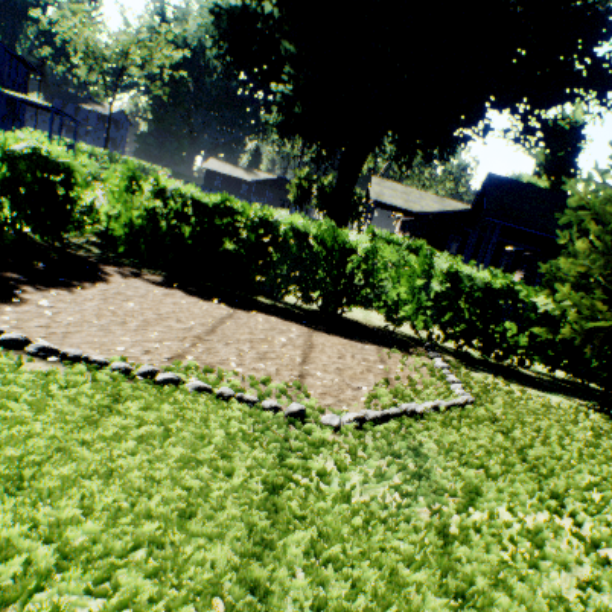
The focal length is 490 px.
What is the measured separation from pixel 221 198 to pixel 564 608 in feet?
29.3

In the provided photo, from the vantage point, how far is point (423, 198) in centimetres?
4539

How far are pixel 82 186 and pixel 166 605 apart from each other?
935 centimetres

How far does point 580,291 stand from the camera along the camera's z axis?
822 cm

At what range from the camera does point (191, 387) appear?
15.7ft

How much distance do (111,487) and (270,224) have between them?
7583 millimetres

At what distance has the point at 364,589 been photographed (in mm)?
2630

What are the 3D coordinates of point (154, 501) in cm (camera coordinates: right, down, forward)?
(-92, 121, 294)

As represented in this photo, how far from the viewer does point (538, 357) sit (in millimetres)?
10871

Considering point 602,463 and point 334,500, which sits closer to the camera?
point 334,500

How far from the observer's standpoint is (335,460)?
4.08 metres

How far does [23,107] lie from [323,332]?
6053 centimetres

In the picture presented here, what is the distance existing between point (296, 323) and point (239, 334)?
6.20 ft

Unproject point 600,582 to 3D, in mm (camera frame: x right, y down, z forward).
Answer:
(2094, 1961, 3094)

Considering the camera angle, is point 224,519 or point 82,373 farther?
point 82,373

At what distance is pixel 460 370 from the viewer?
8.55 m

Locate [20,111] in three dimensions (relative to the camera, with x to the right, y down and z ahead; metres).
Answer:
(-29.41, -19.70, 56.22)

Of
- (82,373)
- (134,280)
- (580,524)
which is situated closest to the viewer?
(580,524)

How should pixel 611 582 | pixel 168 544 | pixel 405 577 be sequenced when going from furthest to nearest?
1. pixel 611 582
2. pixel 405 577
3. pixel 168 544

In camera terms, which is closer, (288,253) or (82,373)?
(82,373)

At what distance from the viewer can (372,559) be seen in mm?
2920

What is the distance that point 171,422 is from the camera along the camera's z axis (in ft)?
13.3

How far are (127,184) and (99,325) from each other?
180 inches
